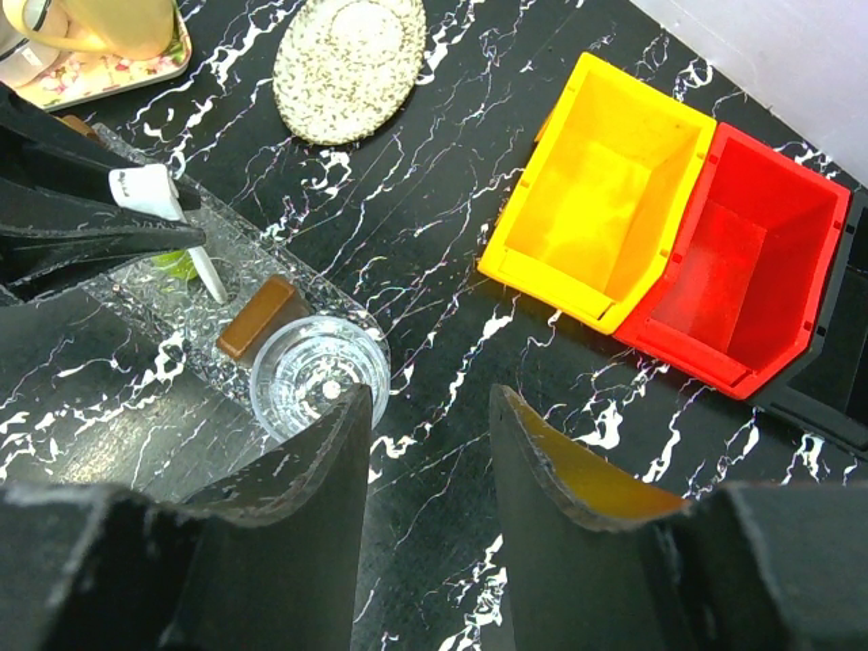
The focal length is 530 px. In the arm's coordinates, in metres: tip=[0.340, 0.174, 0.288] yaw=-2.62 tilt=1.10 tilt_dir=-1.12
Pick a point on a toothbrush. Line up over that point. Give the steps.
Toothbrush: at (205, 270)
Spot straight below the gripper: (394, 436)
Offset right in the image ≈ -0.114 m
Offset up in the image ≈ 0.089 m
Image right, in the arm's axes = (cos(yaw), sin(yaw)) = (cos(-2.62), sin(-2.62)) = (-0.867, -0.498)
Image up, in the arm's axes = (-sin(yaw), cos(yaw)) = (0.498, -0.867)
Move = offset right * image right + offset up * image up = -0.114 * (-0.867, -0.498) + 0.089 * (0.498, -0.867) = (0.143, -0.020) m
Goal = tip + move = (0.340, 0.174) + (0.143, -0.020) = (0.483, 0.154) m
Distance to move = sqrt(0.143^2 + (-0.020)^2) = 0.144 m
Already lined up (within 0.02 m)? 0.144 >= 0.02, so no
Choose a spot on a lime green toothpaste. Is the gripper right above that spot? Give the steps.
Lime green toothpaste: at (172, 263)
Spot straight below the gripper: (394, 436)
Offset right in the image ≈ -0.155 m
Offset up in the image ≈ 0.114 m
Image right, in the arm's axes = (cos(yaw), sin(yaw)) = (cos(-2.62), sin(-2.62)) = (-0.867, -0.498)
Image up, in the arm's axes = (-sin(yaw), cos(yaw)) = (0.498, -0.867)
Move = offset right * image right + offset up * image up = -0.155 * (-0.867, -0.498) + 0.114 * (0.498, -0.867) = (0.191, -0.022) m
Goal = tip + move = (0.340, 0.174) + (0.191, -0.022) = (0.531, 0.152) m
Distance to move = sqrt(0.191^2 + (-0.022)^2) = 0.192 m
Lined up (within 0.02 m)? 0.192 >= 0.02, so no
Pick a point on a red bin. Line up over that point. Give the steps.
Red bin: at (739, 266)
Spot straight below the gripper: (394, 436)
Offset right in the image ≈ 0.309 m
Offset up in the image ≈ 0.146 m
Image right, in the arm's axes = (cos(yaw), sin(yaw)) = (cos(-2.62), sin(-2.62)) = (-0.867, -0.498)
Image up, in the arm's axes = (-sin(yaw), cos(yaw)) = (0.498, -0.867)
Move = offset right * image right + offset up * image up = 0.309 * (-0.867, -0.498) + 0.146 * (0.498, -0.867) = (-0.195, -0.280) m
Goal = tip + move = (0.340, 0.174) + (-0.195, -0.280) = (0.145, -0.106) m
Distance to move = sqrt((-0.195)^2 + (-0.280)^2) = 0.341 m
Already lined up (within 0.02 m)? 0.341 >= 0.02, so no
